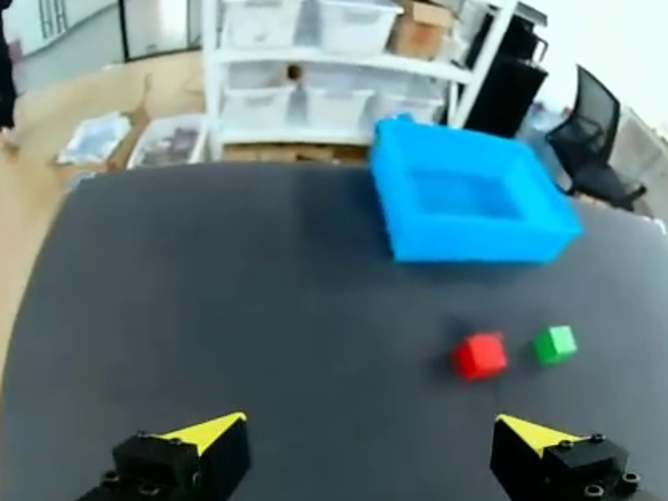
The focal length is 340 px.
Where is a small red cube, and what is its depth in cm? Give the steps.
Pixel: (481, 352)
Opposite edges: (477, 333), (483, 376)
Size in pixels = √((483 − 477)² + (376 − 333)²) = 43 px
Real size ≈ 3.8 cm
Distance = focal length × real size ÷ size in pixels = 340 × 3.8 ÷ 43 = 30.0 cm
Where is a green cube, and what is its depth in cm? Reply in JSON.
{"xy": [556, 344], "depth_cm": 30.1}
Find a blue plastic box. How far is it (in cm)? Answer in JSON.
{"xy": [468, 196], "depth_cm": 42.9}
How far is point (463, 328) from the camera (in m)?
0.320
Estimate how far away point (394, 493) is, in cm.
22.7
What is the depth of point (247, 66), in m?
1.188
